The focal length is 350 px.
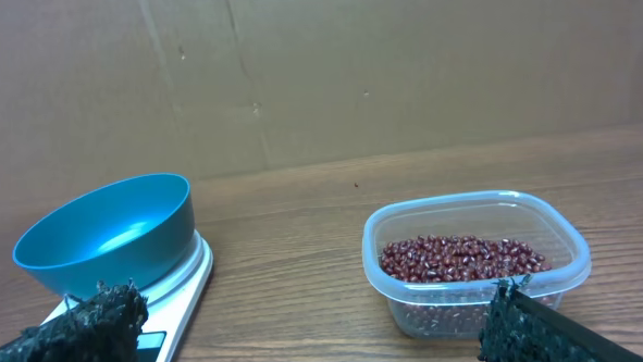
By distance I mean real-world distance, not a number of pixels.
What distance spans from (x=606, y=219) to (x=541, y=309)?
39.0cm

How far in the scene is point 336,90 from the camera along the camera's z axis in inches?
22.88

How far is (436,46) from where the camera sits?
539 millimetres

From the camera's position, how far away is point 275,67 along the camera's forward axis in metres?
0.572

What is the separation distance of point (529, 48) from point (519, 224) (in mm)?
350

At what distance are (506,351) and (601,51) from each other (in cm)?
62.0

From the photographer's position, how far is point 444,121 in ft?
1.936

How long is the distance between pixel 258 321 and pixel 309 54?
0.404 meters

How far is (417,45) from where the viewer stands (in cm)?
54.1

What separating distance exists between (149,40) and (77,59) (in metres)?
0.135

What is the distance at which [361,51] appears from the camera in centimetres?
55.1

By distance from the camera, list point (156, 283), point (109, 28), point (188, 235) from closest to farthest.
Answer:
point (156, 283) < point (188, 235) < point (109, 28)

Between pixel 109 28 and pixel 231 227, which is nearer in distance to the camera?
pixel 231 227

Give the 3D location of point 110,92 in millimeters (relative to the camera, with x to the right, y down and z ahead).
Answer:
(-368, -154, 607)

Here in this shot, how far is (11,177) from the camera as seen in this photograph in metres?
0.697

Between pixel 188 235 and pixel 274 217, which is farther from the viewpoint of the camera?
pixel 274 217

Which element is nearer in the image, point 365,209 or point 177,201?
point 177,201

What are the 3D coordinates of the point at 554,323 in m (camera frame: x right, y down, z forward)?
(0.048, 0.030, 0.074)

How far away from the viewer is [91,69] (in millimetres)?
591

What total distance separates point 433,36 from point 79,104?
2.013ft

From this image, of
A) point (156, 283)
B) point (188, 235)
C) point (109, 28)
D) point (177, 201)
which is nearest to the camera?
point (156, 283)

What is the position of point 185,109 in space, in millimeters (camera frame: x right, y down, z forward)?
(-238, -125, 612)

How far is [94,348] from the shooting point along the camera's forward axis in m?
0.075
